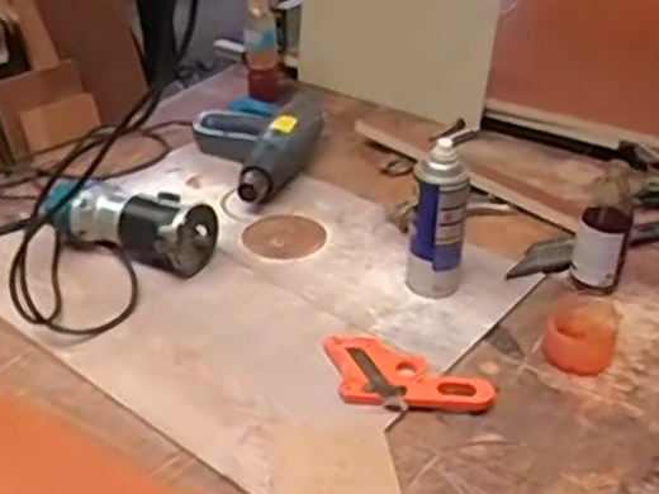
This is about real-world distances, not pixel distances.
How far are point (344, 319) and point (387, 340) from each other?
67 millimetres

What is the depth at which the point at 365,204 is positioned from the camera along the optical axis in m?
1.154

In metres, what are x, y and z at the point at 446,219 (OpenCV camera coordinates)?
(0.133, -0.031, 0.919)

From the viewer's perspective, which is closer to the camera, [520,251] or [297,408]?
[297,408]

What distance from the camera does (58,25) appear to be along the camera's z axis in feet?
7.866

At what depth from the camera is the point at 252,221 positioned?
1.143 m

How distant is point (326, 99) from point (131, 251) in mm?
614

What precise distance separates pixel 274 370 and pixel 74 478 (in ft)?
0.862

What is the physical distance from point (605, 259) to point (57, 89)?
5.765 feet

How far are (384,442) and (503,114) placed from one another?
751 mm

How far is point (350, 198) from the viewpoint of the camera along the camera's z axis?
116.9 cm

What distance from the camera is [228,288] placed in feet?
3.277

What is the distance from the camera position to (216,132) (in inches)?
50.94

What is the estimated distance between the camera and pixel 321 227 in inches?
43.86

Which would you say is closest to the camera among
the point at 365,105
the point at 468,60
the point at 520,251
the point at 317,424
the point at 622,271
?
the point at 317,424

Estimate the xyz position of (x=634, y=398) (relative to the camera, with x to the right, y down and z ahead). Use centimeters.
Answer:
(32.3, 16.1, 85.0)

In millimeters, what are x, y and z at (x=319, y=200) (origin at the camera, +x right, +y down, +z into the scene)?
(-13, -66, 1164)

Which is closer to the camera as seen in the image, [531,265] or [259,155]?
[531,265]

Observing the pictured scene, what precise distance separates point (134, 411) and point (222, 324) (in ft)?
0.493

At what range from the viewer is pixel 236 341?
913mm

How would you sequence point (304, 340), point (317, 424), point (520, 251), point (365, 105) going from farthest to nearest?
1. point (365, 105)
2. point (520, 251)
3. point (304, 340)
4. point (317, 424)

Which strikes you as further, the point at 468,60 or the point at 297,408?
the point at 468,60

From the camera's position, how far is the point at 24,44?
225.6cm
